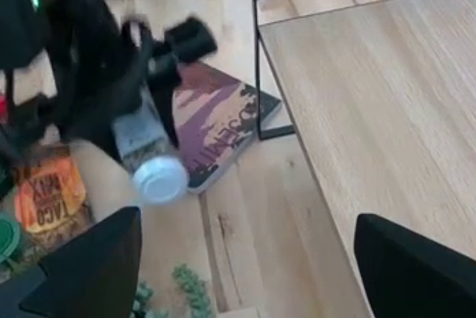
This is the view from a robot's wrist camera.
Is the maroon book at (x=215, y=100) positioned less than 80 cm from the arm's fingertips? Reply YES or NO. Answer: YES
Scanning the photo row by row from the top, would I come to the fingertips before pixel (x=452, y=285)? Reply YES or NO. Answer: YES
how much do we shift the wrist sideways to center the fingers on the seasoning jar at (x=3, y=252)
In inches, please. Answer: Left by 6.4 in
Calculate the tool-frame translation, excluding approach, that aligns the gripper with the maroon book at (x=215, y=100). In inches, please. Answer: Left by 0.2 in, down by 2.8 in
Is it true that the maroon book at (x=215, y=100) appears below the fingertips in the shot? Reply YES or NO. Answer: NO
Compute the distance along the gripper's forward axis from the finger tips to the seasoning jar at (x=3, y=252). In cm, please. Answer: About 18.0 cm
